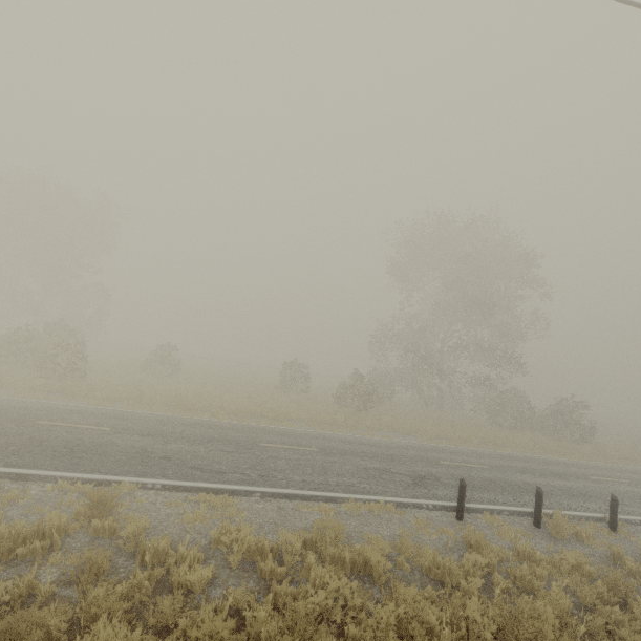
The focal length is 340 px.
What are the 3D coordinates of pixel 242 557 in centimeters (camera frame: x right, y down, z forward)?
(-144, 439, 621)

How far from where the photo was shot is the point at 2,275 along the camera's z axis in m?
34.8

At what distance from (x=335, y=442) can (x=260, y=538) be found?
25.9ft

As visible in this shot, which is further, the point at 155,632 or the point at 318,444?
the point at 318,444

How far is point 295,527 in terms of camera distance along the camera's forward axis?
24.8 ft

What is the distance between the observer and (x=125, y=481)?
796 cm

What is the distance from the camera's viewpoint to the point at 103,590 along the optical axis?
449 centimetres

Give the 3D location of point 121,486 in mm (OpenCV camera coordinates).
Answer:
(-4706, 3921, 7881)

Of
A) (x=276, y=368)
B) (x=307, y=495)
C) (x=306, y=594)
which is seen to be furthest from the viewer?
(x=276, y=368)

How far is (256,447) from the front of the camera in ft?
39.4

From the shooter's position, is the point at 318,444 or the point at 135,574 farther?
the point at 318,444

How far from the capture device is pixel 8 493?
6792 millimetres

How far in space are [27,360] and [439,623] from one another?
1033 inches

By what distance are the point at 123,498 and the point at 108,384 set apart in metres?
15.3

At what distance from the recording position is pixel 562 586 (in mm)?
6733

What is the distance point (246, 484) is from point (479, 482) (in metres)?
8.46

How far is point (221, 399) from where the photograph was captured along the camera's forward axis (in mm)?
20978

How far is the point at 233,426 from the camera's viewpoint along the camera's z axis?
14.7 m

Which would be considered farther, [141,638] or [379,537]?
[379,537]

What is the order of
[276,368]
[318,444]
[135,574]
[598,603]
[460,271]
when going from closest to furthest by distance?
[135,574], [598,603], [318,444], [460,271], [276,368]

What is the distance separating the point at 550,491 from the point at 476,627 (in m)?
9.59

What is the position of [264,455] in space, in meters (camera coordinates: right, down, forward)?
(-1.87, 4.55, 11.26)

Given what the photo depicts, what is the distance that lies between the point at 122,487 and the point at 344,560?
5.43 m
